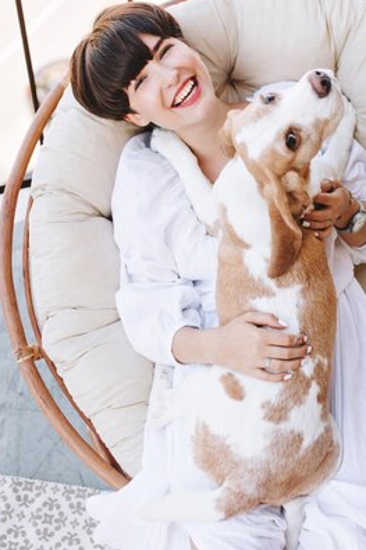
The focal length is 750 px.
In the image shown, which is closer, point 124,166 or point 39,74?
point 124,166

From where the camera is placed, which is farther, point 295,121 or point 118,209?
point 118,209

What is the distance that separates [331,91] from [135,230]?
0.58 m

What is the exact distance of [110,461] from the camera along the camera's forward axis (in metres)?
1.75

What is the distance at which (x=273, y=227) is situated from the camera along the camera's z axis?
133cm

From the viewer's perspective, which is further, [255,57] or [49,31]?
[49,31]

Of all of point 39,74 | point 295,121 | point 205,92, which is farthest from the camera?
point 39,74

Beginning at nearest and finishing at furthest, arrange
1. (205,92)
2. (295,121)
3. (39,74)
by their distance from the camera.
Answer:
(295,121) < (205,92) < (39,74)

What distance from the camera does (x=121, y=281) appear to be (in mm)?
1733

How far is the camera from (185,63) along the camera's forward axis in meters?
1.58

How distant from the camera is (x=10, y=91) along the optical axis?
18.9ft

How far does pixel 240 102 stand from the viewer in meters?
1.91

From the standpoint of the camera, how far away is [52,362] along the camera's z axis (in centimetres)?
177

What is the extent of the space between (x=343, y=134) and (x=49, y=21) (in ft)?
17.4

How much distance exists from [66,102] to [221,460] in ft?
3.10

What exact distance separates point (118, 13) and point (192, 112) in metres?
0.27

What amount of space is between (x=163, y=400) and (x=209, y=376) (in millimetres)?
208

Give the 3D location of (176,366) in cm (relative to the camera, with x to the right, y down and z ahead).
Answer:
(-1, 20, 166)

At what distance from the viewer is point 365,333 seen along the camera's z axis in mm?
1664

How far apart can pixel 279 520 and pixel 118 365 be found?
0.49 metres

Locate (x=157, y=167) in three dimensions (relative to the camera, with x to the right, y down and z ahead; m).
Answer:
(-0.06, -0.25, 1.73)

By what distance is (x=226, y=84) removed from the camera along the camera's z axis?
191cm

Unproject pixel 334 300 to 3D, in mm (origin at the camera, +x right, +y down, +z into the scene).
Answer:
(308, 51, 1508)
